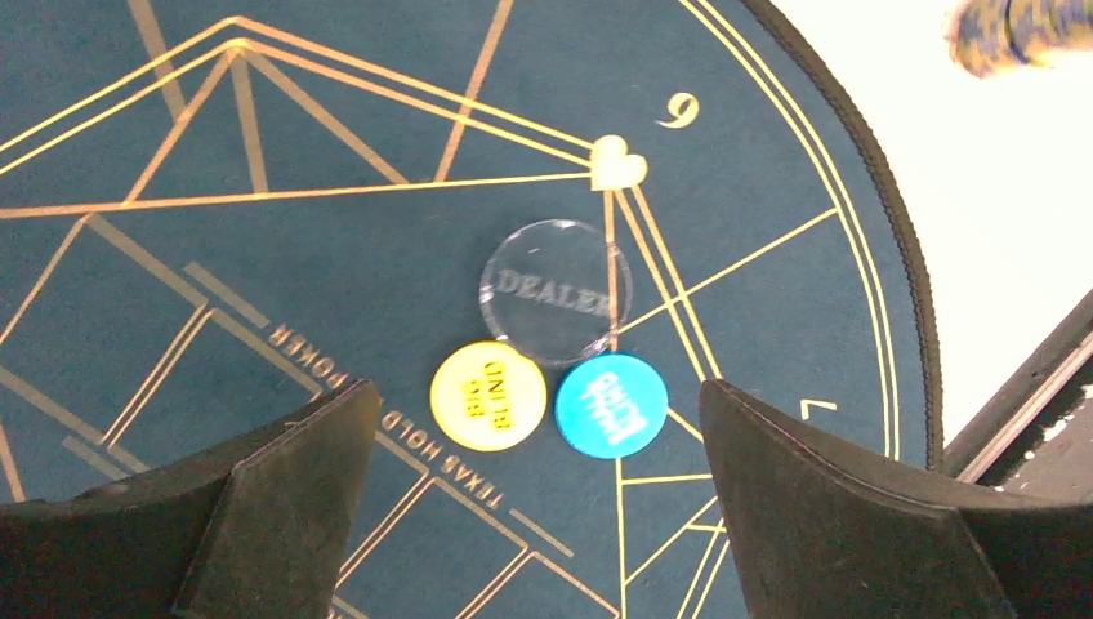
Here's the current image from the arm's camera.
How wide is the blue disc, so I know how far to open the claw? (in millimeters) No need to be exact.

Around 50 mm

